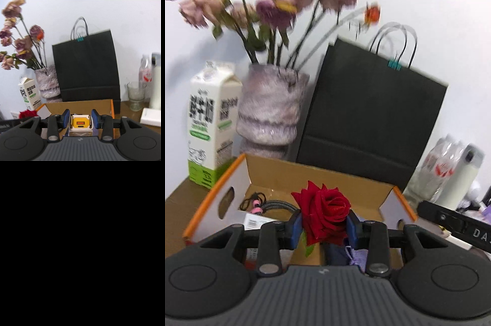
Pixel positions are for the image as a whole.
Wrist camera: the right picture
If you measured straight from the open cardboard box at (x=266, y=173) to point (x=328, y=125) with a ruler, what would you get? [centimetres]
15.4 centimetres
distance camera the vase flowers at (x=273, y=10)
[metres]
0.179 metres
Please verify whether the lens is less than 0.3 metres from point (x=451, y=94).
No
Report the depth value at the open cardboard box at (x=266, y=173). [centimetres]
35.9 centimetres
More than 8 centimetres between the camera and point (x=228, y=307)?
No
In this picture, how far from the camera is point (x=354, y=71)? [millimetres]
318 millimetres
